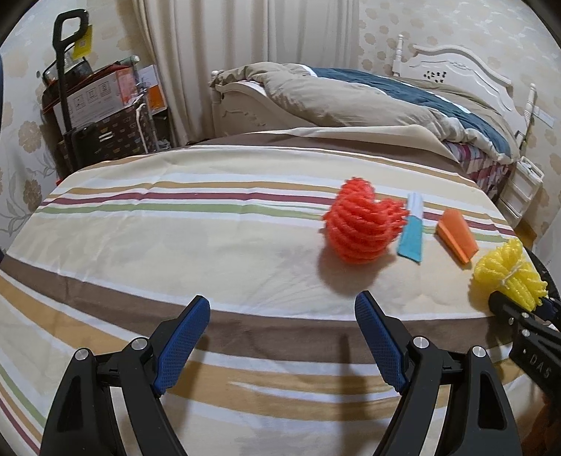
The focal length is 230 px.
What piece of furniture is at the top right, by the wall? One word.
Bed

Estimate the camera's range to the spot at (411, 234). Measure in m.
0.177 m

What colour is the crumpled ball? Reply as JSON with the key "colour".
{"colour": "red"}

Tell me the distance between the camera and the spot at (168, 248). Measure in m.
0.171 m

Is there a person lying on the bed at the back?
No, nobody is there.

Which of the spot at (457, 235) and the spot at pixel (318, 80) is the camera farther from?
The spot at pixel (318, 80)

